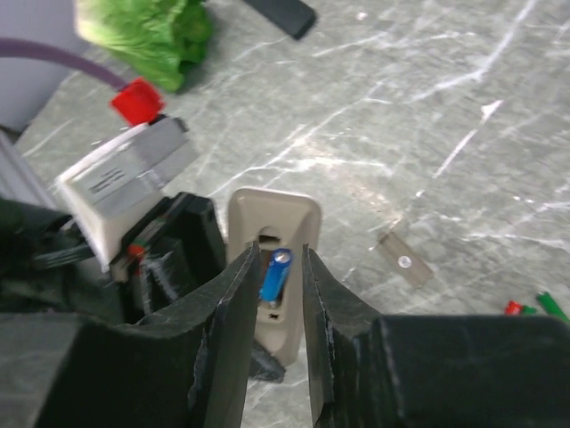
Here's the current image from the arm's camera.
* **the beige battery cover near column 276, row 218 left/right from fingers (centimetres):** 0.2 to the left
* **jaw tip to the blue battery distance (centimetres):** 3.1
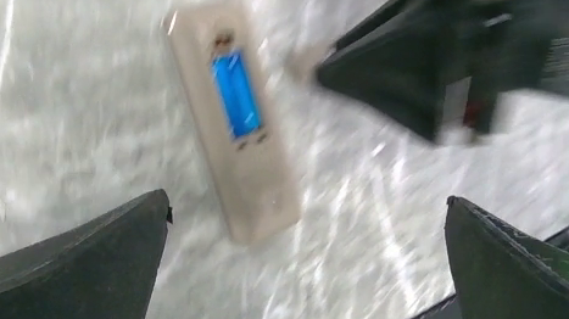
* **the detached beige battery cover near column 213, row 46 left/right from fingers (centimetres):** 5.3 to the left
